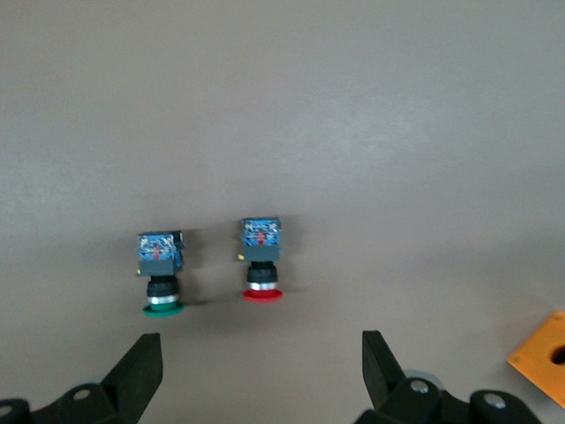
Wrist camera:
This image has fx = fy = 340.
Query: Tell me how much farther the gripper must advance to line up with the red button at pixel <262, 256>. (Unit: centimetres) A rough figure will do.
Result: That'd be 15 cm.
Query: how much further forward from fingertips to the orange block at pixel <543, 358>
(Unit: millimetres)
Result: 140 mm in the pointing direction.
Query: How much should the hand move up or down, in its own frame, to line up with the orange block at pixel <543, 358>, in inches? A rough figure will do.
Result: Shift 4 in down.
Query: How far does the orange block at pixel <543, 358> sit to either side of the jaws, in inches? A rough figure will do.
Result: About 10 in to the right.
